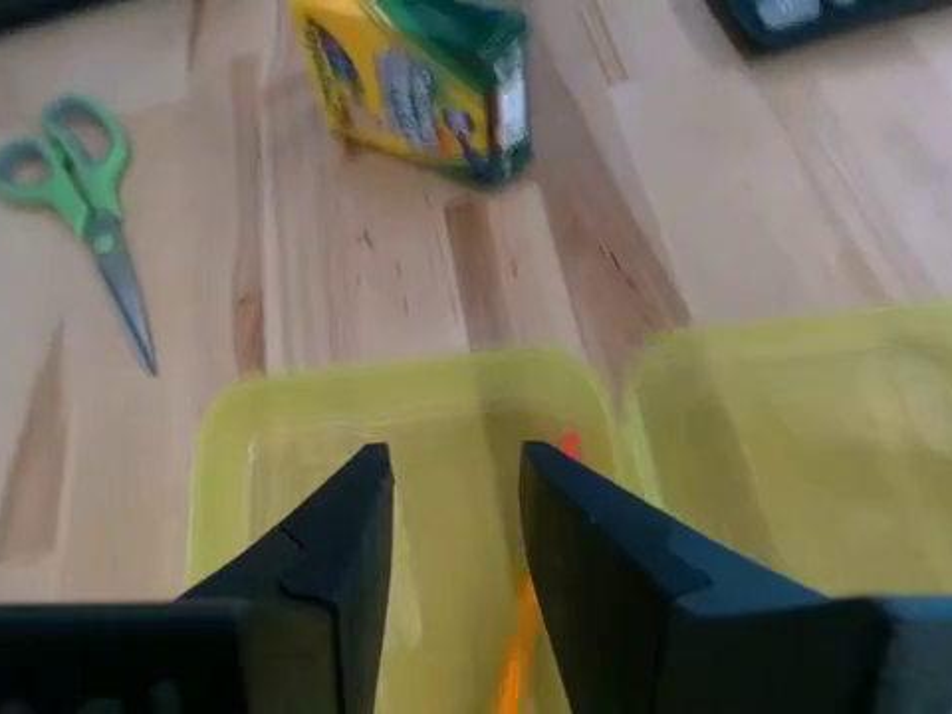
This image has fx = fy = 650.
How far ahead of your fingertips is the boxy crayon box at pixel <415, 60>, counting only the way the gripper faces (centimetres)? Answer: 18.4cm in the pointing direction.
